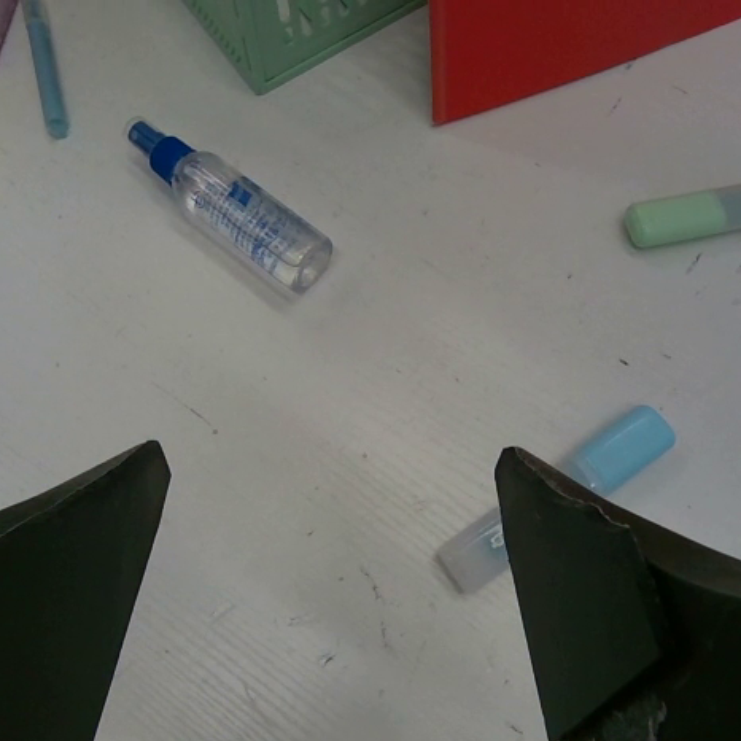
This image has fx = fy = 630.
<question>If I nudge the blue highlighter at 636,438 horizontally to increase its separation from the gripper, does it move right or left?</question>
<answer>right</answer>
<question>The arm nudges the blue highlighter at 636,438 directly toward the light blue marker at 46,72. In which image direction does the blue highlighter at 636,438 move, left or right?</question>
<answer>left</answer>
